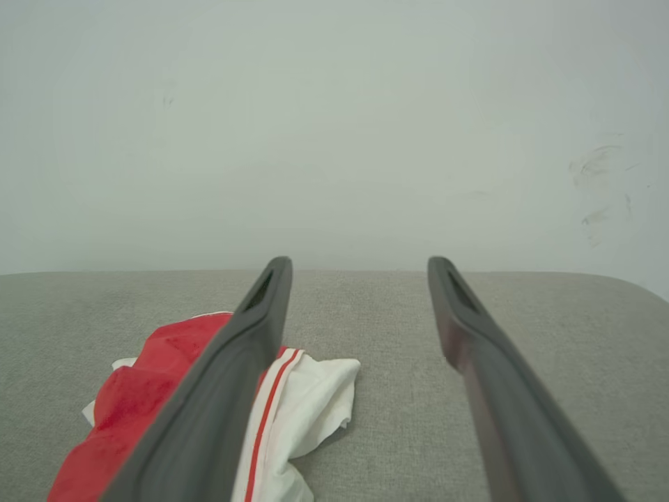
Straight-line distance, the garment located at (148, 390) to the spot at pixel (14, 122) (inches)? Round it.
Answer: Around 31 in.
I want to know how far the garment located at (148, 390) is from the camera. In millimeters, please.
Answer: 211 mm from the camera.
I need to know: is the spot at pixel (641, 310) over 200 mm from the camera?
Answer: yep
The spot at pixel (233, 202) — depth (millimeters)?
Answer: I'd estimate 674 mm.
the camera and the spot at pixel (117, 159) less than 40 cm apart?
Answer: nope
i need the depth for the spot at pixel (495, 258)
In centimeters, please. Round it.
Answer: Looks like 63 cm.
